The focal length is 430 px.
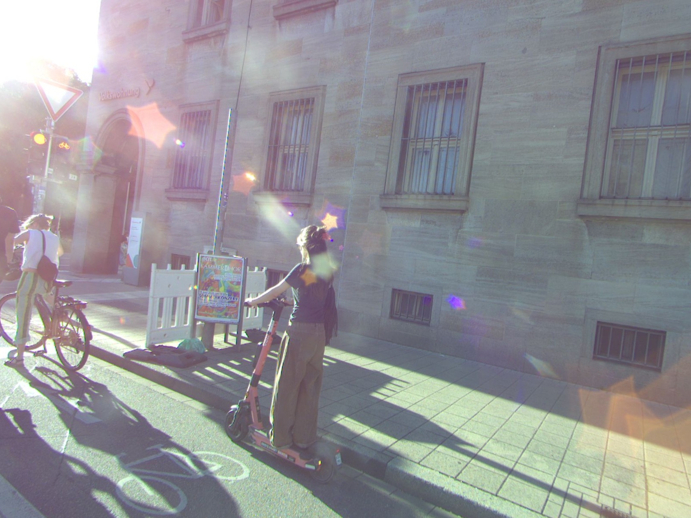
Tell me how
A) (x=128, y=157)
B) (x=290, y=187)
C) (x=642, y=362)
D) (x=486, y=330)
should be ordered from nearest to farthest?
(x=642, y=362) < (x=486, y=330) < (x=290, y=187) < (x=128, y=157)

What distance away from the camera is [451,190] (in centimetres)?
719

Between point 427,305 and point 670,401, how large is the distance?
12.3ft

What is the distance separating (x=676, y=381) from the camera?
5203mm

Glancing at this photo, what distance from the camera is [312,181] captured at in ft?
29.4

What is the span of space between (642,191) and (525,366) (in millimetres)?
2951

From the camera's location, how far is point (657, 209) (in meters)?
5.42

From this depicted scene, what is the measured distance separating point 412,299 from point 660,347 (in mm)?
3821

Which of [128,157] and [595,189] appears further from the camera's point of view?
[128,157]

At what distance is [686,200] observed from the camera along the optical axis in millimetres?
5391

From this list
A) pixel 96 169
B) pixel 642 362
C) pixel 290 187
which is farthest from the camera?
pixel 96 169

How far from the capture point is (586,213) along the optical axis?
5.91 m

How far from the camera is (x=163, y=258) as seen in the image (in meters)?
11.8

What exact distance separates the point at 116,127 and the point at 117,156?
1.05m

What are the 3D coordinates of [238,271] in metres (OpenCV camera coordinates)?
(-1.45, 0.17, 5.91)

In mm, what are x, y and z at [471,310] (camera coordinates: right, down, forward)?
(2080, 808, 6857)

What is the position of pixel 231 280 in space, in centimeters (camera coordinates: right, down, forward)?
(-154, 29, 591)

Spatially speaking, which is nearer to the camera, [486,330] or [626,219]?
[626,219]

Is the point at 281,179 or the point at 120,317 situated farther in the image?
the point at 281,179

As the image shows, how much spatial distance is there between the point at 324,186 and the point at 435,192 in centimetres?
247

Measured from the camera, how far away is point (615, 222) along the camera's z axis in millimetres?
5766

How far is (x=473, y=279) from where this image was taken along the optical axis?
6.88m

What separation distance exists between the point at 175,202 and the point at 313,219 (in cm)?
467
